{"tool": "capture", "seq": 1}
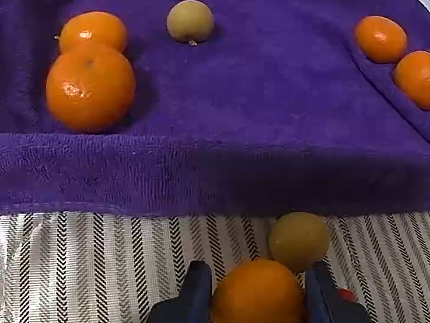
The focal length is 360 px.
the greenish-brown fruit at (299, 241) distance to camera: 135 mm
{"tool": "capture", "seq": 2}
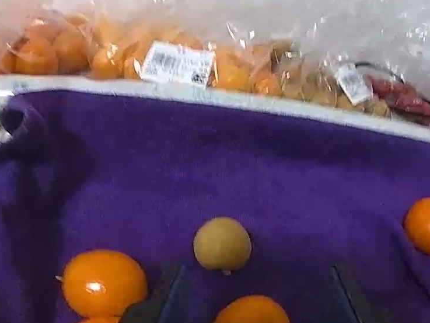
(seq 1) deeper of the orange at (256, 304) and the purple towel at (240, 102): The purple towel
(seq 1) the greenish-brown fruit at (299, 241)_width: 24 mm
